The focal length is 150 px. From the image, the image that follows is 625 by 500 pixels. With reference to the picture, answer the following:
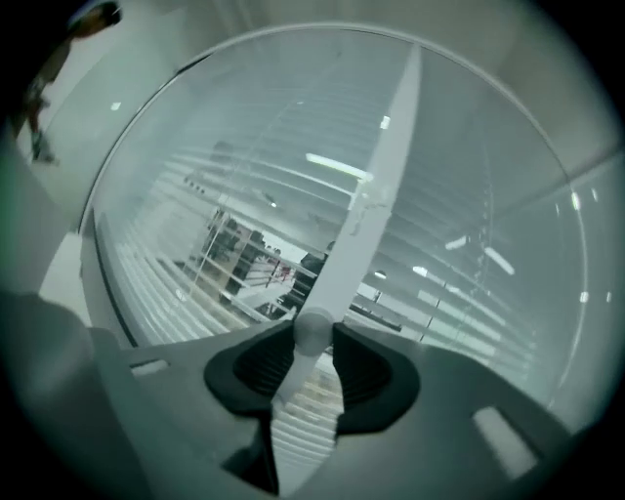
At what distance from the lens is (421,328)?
113mm

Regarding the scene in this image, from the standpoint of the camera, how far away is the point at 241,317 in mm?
136

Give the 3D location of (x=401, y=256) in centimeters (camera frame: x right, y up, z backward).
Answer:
(8.3, -0.7, -12.7)

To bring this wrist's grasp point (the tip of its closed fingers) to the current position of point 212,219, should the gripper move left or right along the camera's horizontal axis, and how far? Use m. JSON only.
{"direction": "left", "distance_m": 0.119}

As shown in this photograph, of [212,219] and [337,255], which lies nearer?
[337,255]

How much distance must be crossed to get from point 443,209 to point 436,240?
4.0 cm

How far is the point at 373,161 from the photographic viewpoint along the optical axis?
0.432 ft

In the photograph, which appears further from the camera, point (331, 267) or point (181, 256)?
point (181, 256)

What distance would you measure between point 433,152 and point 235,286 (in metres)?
0.292

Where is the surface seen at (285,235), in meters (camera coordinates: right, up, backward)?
(-0.028, 0.013, -0.144)

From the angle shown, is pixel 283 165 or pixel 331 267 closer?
pixel 331 267

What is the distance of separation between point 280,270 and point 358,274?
2.83 inches

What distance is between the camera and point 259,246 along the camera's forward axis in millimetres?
145

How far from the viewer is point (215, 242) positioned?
0.154 m

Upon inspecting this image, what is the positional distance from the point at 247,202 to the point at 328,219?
95mm

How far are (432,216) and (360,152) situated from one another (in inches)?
4.22

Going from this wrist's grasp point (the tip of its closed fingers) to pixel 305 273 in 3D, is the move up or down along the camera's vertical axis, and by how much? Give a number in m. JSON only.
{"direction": "up", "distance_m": 0.030}

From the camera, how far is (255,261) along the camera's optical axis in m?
0.144

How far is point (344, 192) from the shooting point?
0.474ft

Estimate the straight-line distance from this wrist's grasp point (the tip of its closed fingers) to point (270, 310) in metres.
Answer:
0.045

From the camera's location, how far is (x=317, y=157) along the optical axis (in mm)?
156

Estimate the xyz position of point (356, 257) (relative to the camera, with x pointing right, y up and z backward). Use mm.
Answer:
(36, -7, -119)

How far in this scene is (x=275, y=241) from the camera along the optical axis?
0.472ft

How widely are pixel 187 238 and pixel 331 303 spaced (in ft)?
0.641

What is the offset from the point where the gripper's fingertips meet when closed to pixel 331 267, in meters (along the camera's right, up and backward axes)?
(0.022, 0.038, -0.012)
